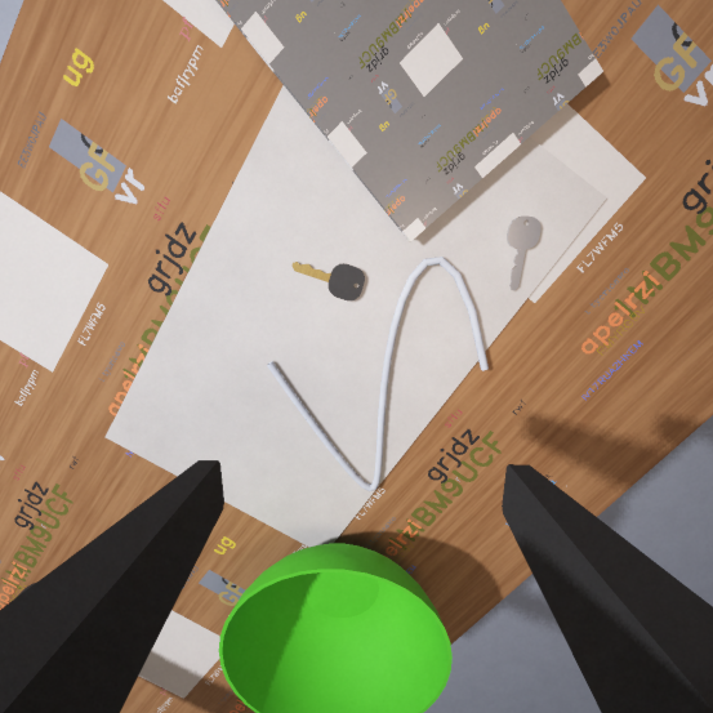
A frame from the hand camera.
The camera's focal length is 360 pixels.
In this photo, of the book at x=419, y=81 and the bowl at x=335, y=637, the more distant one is the bowl.
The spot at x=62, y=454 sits 0.34 metres from the camera.
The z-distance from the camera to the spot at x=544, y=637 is 1.19 metres.
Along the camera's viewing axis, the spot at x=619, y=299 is 0.29 metres out.
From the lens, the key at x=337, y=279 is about 0.28 metres away.
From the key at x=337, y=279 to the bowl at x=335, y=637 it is 0.36 metres.
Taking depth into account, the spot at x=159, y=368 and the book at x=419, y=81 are 0.29 metres apart.
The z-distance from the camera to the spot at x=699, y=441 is 0.98 metres.
